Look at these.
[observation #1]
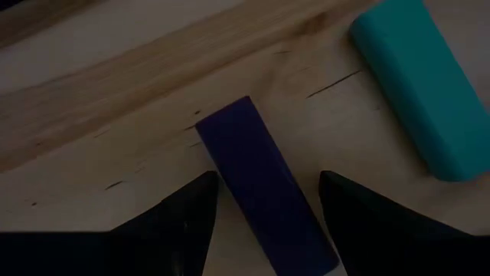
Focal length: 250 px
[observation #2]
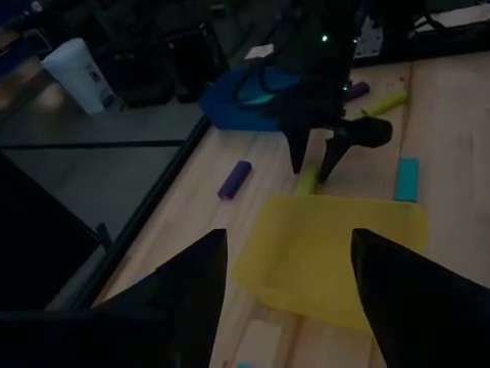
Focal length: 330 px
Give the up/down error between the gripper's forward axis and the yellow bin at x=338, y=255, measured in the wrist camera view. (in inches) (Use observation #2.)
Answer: 6.2 down
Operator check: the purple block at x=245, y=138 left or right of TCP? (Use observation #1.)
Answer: left
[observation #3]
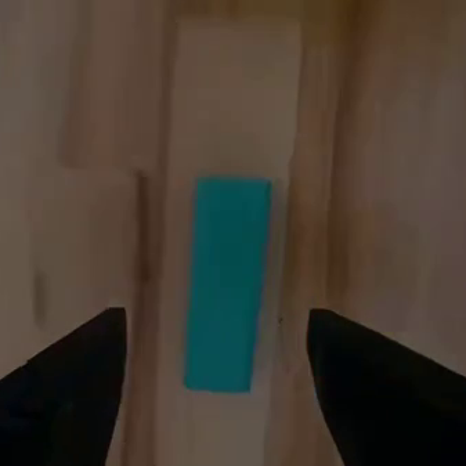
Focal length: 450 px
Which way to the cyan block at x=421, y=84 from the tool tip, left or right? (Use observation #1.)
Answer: right
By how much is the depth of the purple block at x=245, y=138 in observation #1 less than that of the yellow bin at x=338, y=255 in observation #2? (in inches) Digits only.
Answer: 12.0
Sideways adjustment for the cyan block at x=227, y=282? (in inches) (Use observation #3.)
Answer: 0.3 to the right
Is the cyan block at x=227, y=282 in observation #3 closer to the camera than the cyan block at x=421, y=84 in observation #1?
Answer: No.
